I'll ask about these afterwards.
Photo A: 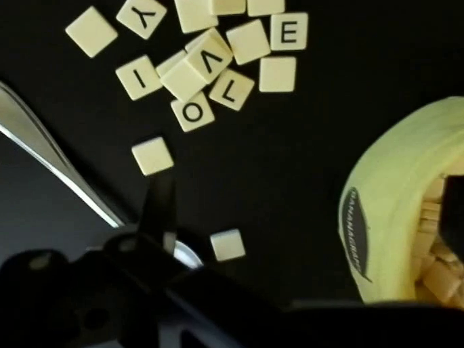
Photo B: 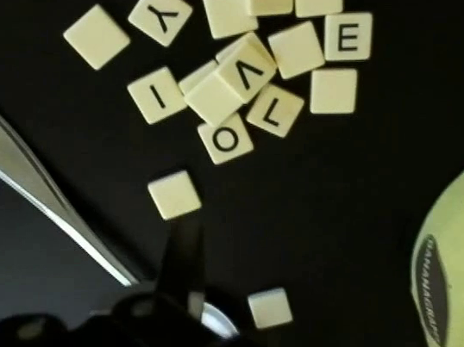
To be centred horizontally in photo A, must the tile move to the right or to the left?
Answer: Right
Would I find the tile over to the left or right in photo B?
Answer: Left
